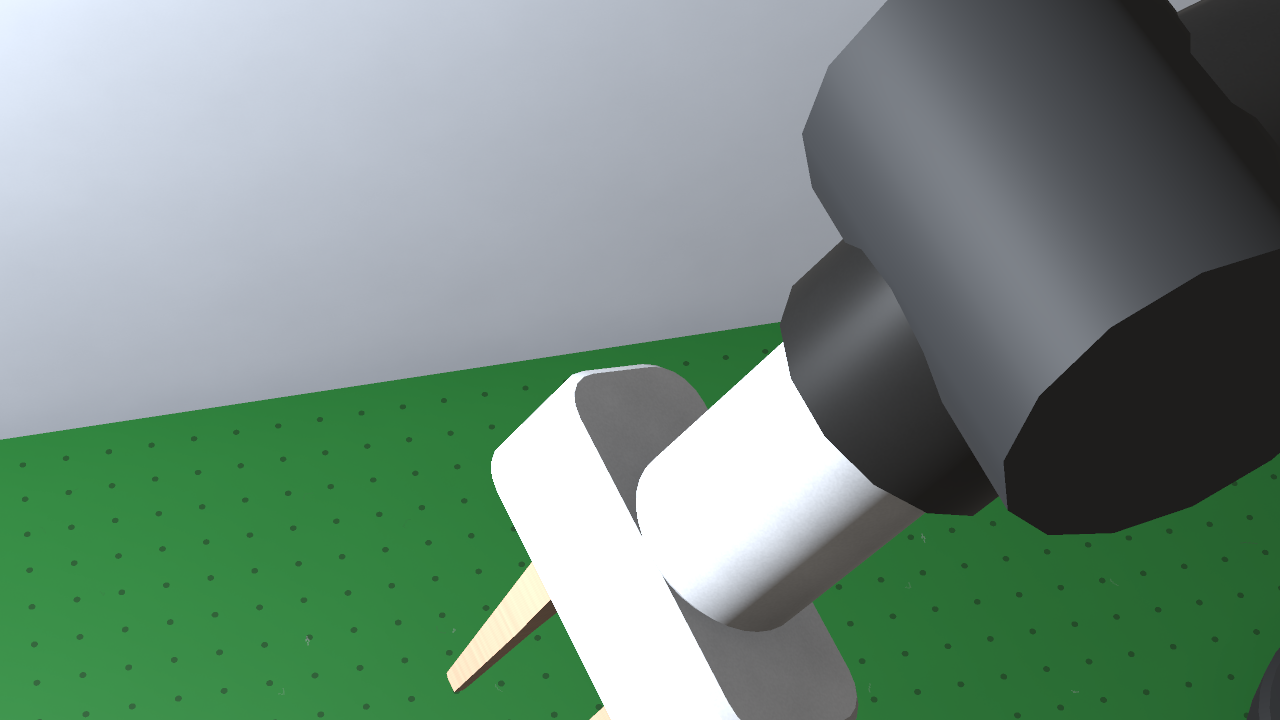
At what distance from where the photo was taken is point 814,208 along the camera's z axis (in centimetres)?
116.9

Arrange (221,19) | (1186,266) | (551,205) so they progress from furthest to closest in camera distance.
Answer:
(551,205) → (221,19) → (1186,266)

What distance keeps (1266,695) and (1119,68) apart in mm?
599

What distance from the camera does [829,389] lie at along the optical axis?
57.8 centimetres

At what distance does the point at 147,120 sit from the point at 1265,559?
0.572 meters

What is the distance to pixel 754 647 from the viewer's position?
0.644 m

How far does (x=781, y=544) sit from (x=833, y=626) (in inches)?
20.31

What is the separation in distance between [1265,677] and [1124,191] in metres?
0.615

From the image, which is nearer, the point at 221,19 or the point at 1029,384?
the point at 1029,384

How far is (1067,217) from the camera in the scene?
0.515 meters

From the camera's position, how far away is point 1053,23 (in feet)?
1.781

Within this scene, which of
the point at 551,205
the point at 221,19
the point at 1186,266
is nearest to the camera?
the point at 1186,266

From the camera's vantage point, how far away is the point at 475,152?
108.6 centimetres

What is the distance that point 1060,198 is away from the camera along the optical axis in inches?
20.39

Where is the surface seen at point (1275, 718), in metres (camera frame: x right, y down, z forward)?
(0.285, 0.161, 1.055)

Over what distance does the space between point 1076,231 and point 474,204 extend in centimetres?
62.7

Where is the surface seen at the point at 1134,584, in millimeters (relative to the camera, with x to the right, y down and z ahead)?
(239, 109, 1139)

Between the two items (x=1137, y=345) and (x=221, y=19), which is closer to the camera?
(x=1137, y=345)

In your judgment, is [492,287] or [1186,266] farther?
[492,287]

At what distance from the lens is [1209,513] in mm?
1166

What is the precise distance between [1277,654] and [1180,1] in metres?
0.307

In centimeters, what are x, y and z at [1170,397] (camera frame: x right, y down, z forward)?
(12.0, 0.8, 53.3)

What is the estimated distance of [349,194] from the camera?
1090 millimetres
